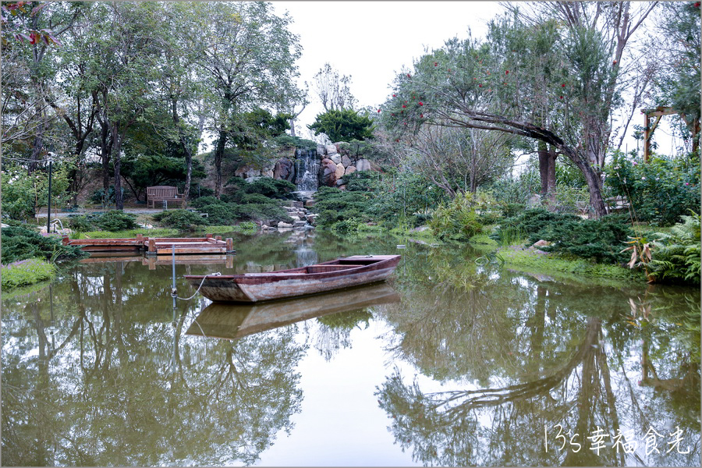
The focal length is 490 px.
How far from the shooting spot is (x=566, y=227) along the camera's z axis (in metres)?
9.59

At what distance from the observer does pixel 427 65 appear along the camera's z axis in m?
11.1

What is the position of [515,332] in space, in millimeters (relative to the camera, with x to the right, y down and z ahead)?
(1951, 1167, 5750)

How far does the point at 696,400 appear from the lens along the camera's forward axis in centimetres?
379

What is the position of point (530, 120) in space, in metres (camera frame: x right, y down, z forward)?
(3.66, -2.32, 9.94)

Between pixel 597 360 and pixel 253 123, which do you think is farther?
pixel 253 123

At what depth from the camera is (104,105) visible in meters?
19.3

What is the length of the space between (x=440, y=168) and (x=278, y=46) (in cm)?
1262

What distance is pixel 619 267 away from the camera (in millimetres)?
8734

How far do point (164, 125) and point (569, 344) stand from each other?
20329 millimetres

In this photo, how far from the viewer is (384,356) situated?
5.16m

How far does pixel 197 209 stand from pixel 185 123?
4243 millimetres

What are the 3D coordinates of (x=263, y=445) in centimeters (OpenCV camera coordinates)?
(-60, 145, 332)

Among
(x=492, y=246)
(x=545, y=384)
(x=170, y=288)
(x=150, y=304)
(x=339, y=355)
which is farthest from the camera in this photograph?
(x=492, y=246)

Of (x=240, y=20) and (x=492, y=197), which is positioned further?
(x=240, y=20)

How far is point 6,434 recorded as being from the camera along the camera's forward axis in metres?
3.43

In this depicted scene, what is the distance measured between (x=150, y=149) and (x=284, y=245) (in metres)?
12.6

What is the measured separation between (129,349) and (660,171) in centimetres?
958

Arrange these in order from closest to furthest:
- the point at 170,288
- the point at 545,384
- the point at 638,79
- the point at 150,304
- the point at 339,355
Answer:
1. the point at 545,384
2. the point at 339,355
3. the point at 150,304
4. the point at 170,288
5. the point at 638,79

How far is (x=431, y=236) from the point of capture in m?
17.5

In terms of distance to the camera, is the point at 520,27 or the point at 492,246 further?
the point at 492,246

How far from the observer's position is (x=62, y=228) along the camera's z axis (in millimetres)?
14625

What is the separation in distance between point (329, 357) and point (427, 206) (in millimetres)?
15955
